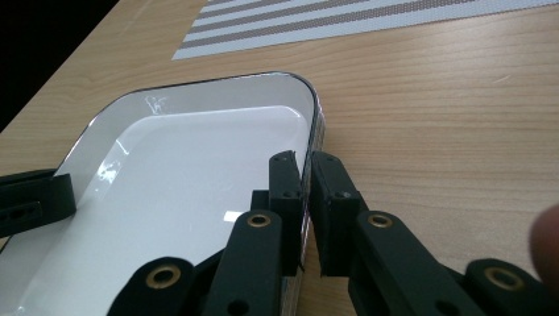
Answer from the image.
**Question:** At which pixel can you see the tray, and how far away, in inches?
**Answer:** (x=198, y=171), 6.4 inches

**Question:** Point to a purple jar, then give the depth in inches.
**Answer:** No purple jar in this image.

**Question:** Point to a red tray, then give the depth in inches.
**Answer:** No red tray in view.

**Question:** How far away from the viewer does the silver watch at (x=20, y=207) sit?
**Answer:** No silver watch in view.

